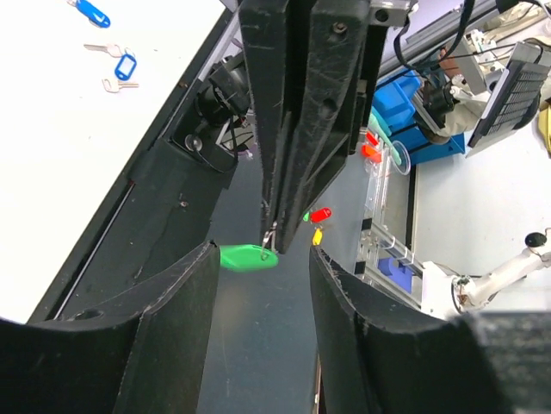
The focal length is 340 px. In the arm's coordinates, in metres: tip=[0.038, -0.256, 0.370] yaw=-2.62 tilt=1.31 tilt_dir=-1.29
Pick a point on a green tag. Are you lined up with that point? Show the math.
Green tag: pixel (245, 258)
Going straight down, the gripper lands at: (74, 295)
Error right in the image ≈ 0.015 m
Error up in the image ≈ 0.003 m
Image right, in the arm's axes = (cos(yaw), sin(yaw)) = (cos(-2.62), sin(-2.62)) = (-0.867, -0.498)
Image up, in the arm's axes = (-sin(yaw), cos(yaw)) = (0.498, -0.867)
Move = error right * image right + error up * image up = 0.015 * (-0.867, -0.498) + 0.003 * (0.498, -0.867) = (-0.012, -0.010) m
New position = tip + move = (0.038, -0.256) + (-0.012, -0.010) = (0.026, -0.266) m
Distance to move = sqrt((-0.012)^2 + (-0.010)^2) = 0.016 m
Lined up (within 0.02 m)? 0.016 < 0.02, so yes
